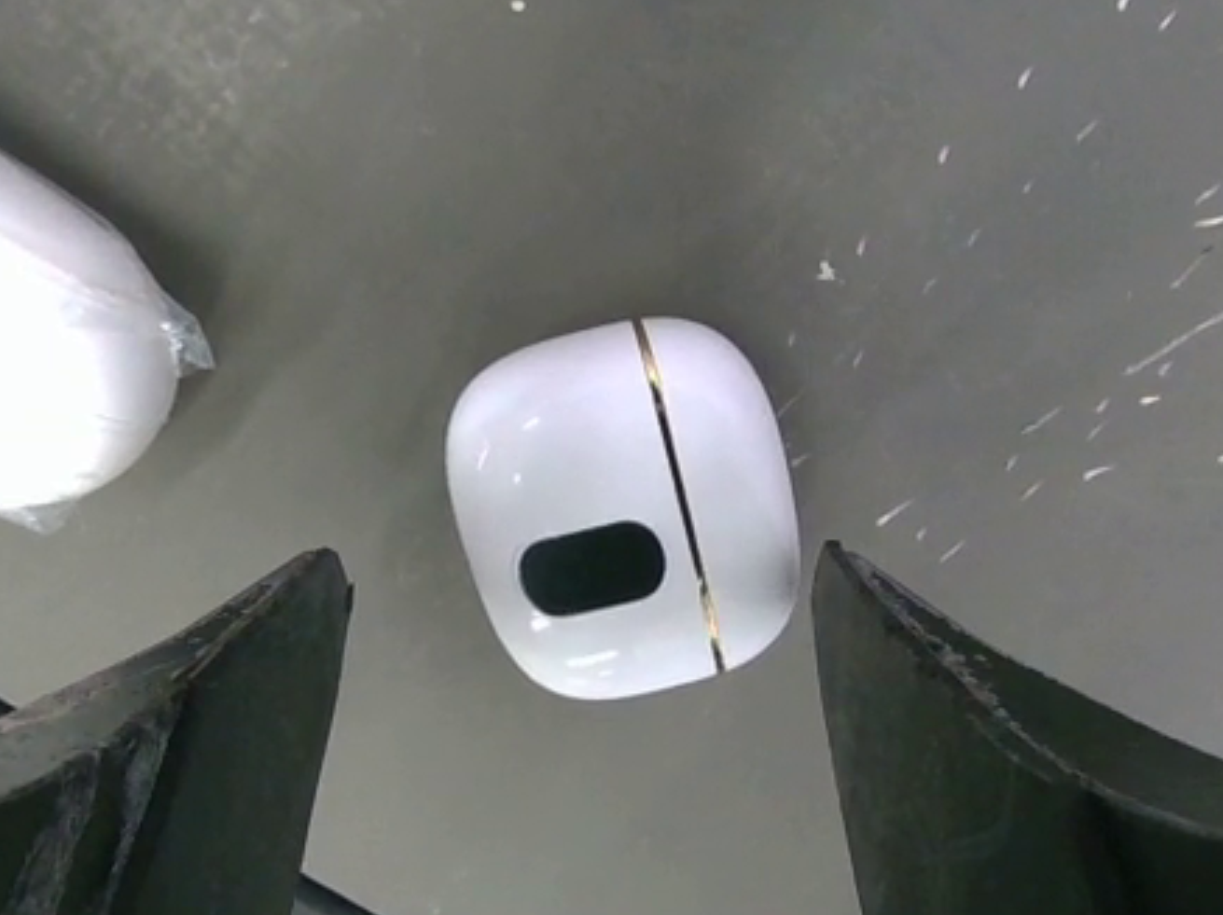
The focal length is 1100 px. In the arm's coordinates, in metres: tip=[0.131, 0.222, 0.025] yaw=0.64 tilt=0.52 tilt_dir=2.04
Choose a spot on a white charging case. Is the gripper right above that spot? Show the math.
White charging case: at (617, 463)
Spot straight below the gripper: (579, 571)
Offset right in the image ≈ 0.005 m
Offset up in the image ≈ 0.018 m
Image right, in the arm's axes = (cos(yaw), sin(yaw)) = (cos(0.64), sin(0.64)) = (0.802, 0.597)
Image up, in the arm's axes = (-sin(yaw), cos(yaw)) = (-0.597, 0.802)
Move = offset right * image right + offset up * image up = 0.005 * (0.802, 0.597) + 0.018 * (-0.597, 0.802) = (-0.007, 0.017) m
Goal = tip + move = (0.131, 0.222) + (-0.007, 0.017) = (0.124, 0.239) m
Distance to move = sqrt((-0.007)^2 + 0.017^2) = 0.018 m
Lined up (within 0.02 m)? 0.018 < 0.02, so yes
